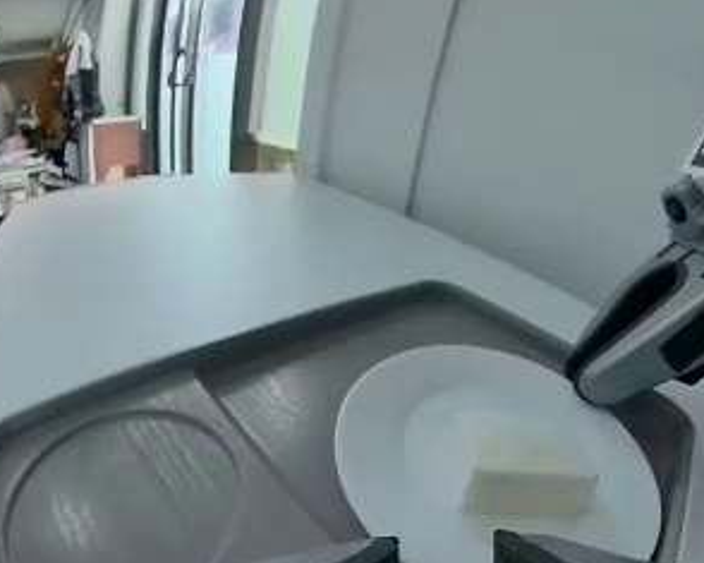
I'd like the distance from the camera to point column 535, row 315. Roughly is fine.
Somewhere near 33 cm.
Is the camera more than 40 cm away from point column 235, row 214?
yep
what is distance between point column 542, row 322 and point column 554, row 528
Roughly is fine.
About 25 cm, straight-line.
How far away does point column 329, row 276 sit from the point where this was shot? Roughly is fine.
Maybe 35 cm.
